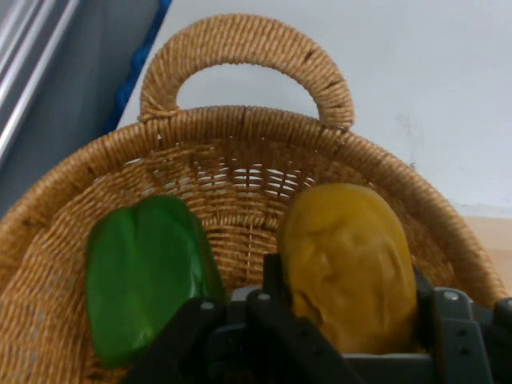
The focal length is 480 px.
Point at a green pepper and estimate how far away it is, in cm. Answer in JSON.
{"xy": [152, 262], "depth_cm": 24.0}
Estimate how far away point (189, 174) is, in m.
0.29
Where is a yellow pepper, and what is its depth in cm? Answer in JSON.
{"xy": [344, 250], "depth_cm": 14.3}
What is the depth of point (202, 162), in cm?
28.6
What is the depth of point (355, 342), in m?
0.14
